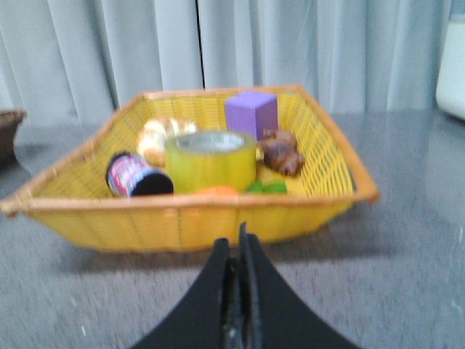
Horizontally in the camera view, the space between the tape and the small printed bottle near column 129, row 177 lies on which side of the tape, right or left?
left

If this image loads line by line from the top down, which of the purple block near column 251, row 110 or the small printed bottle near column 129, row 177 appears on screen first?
the purple block

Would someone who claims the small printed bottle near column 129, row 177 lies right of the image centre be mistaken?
yes

